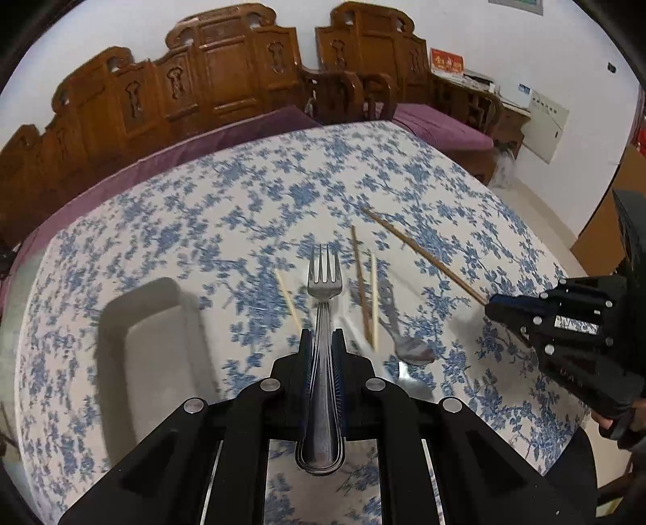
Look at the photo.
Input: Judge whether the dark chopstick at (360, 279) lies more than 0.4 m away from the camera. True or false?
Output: False.
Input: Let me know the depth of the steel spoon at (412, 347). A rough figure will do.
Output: Its depth is about 23 cm.
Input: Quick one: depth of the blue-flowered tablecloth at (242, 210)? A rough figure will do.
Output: Around 37 cm.
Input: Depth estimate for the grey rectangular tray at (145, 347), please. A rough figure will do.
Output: Maybe 23 cm.
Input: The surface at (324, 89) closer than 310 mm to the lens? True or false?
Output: False.
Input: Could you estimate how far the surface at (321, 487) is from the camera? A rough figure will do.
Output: Somewhere near 16 cm.
